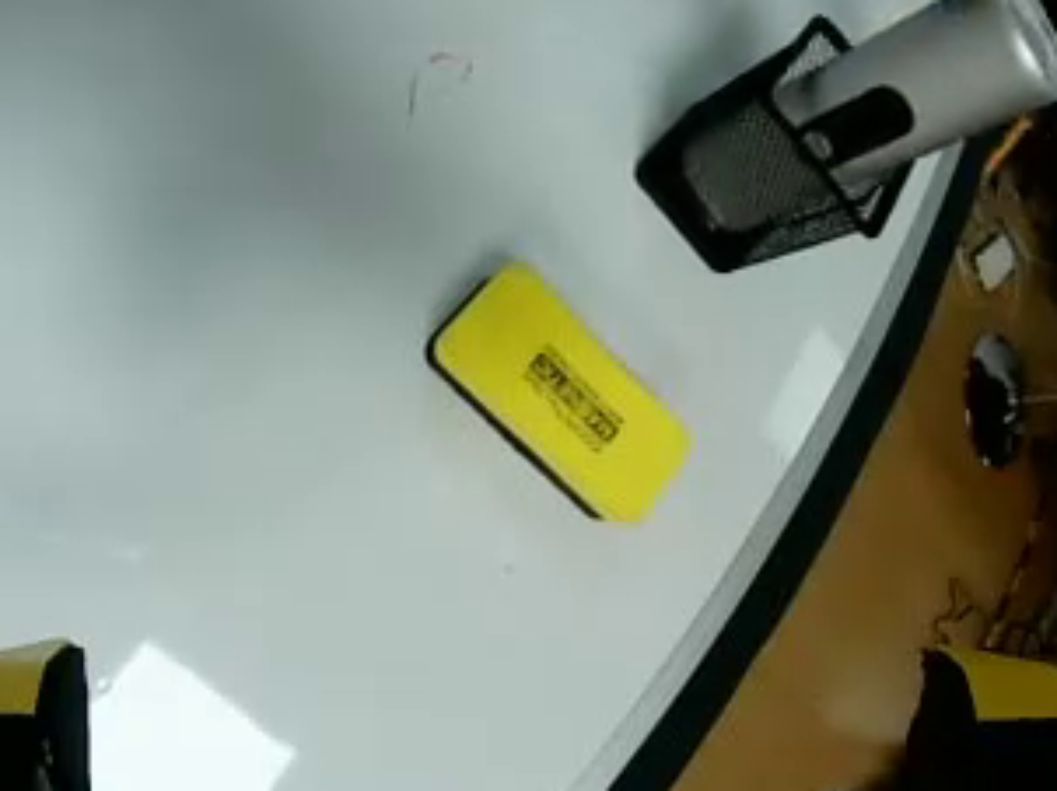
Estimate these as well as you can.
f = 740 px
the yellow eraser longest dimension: 11.1 cm.
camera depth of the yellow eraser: 27.9 cm.
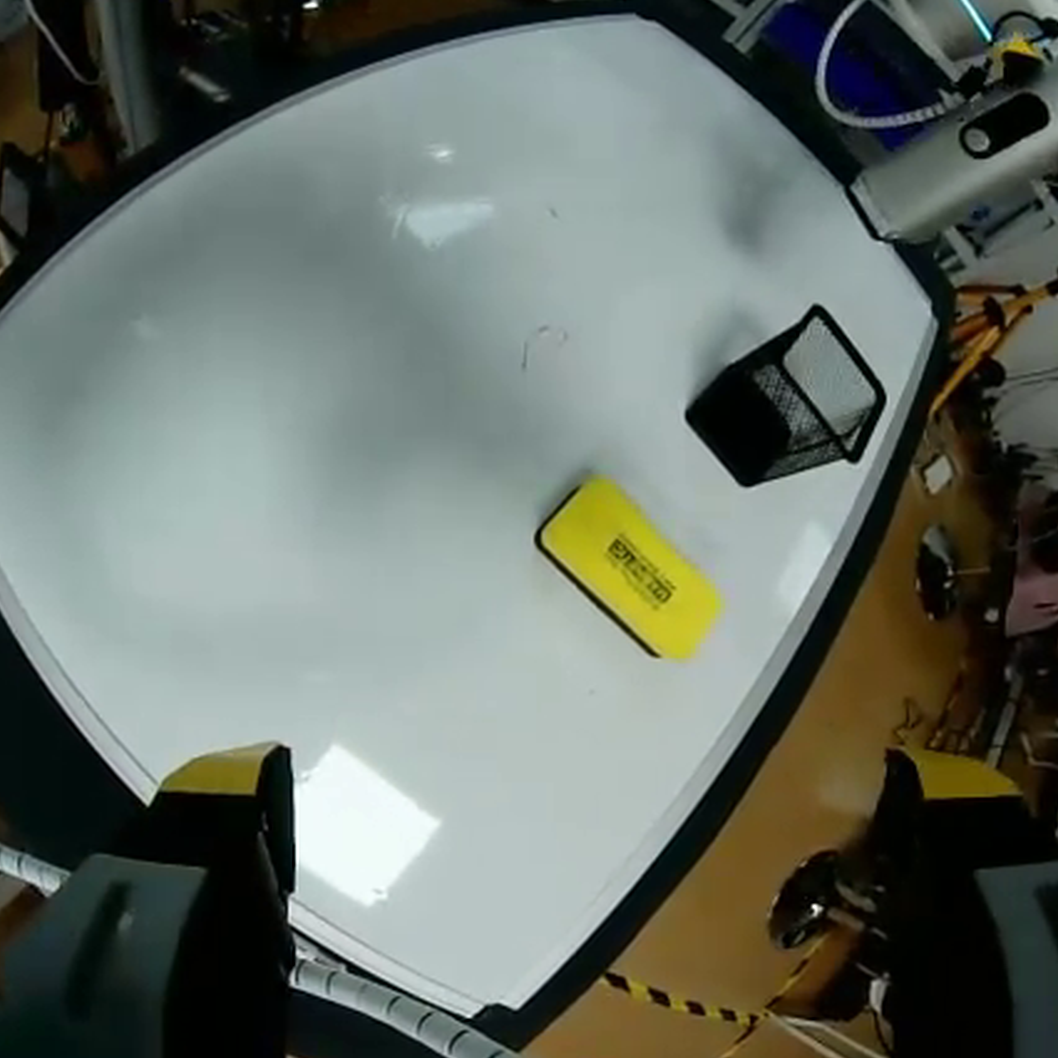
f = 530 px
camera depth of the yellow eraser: 27.9 cm.
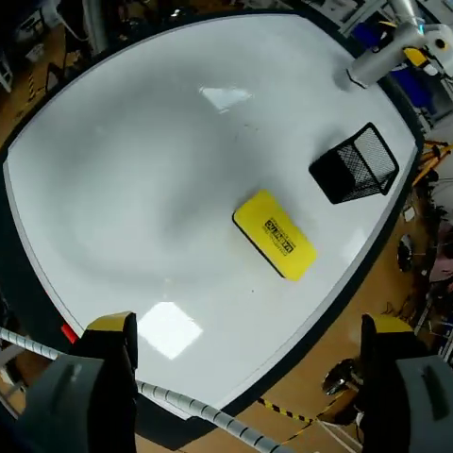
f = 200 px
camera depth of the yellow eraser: 22.2 cm.
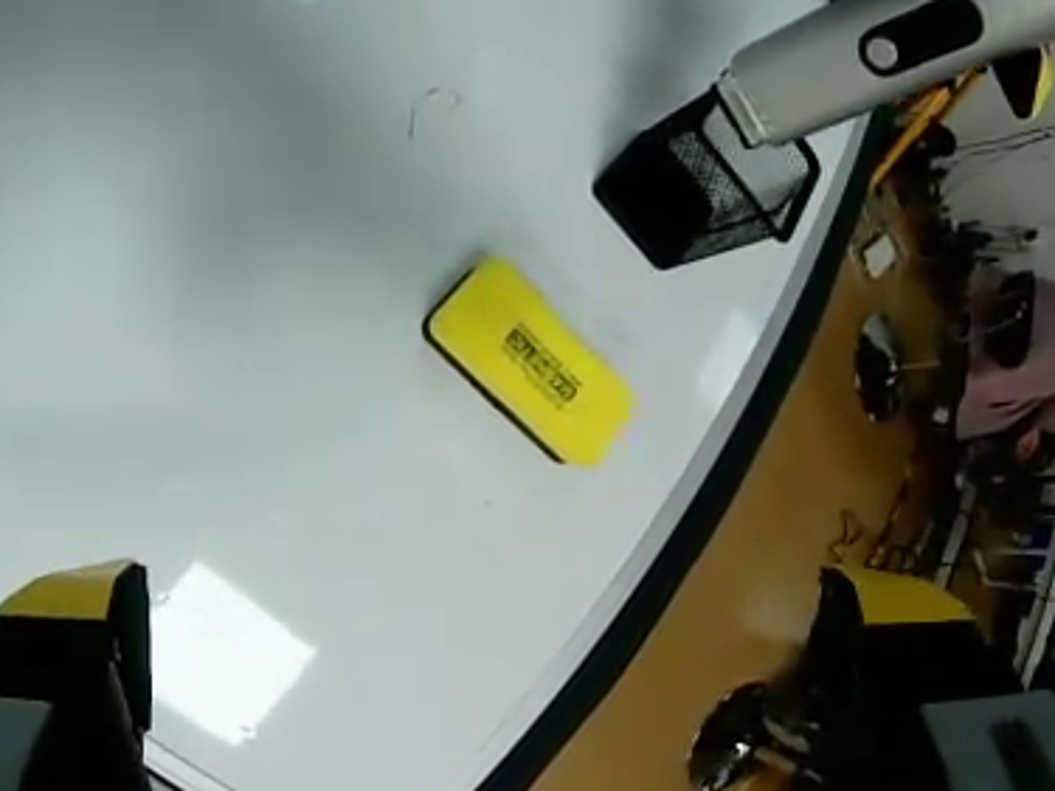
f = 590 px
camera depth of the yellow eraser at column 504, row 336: 28.0 cm.
